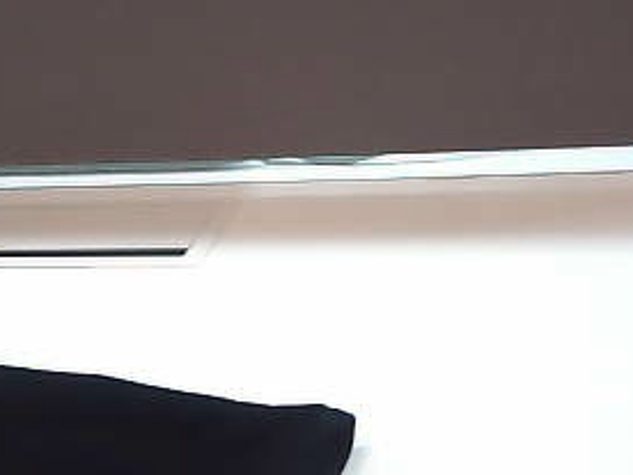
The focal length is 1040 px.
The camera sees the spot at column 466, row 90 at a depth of 729 millimetres.
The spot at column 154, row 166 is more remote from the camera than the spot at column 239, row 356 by 297 millimetres.
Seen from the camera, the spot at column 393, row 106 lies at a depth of 743 millimetres.
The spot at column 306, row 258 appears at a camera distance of 660 millimetres.
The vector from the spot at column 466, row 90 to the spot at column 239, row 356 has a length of 284 millimetres.
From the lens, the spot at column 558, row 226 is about 676 millimetres away.
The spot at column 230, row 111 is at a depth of 764 millimetres.
